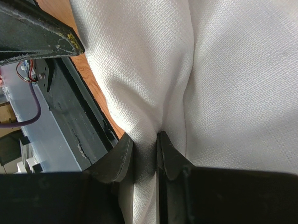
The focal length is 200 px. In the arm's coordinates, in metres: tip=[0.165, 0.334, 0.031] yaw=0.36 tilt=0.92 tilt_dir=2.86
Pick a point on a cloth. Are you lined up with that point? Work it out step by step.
Cloth: at (252, 93)
Going straight down, the gripper lands at: (155, 129)
Offset right in the picture ≈ 0.064 m
Offset up in the picture ≈ 0.042 m
Picture right, in the arm's axes = (cos(yaw), sin(yaw)) = (cos(0.36), sin(0.36)) = (0.936, 0.352)
Picture up, in the arm's axes = (-sin(yaw), cos(yaw)) = (-0.352, 0.936)
Move = offset right * picture right + offset up * picture up = 0.064 * (0.936, 0.352) + 0.042 * (-0.352, 0.936) = (0.045, 0.062) m
Target = tip + move = (0.165, 0.334) + (0.045, 0.062) = (0.210, 0.396) m
Length of the move = sqrt(0.045^2 + 0.062^2) = 0.077 m
Lined up (within 0.02 m)? 0.077 >= 0.02, so no
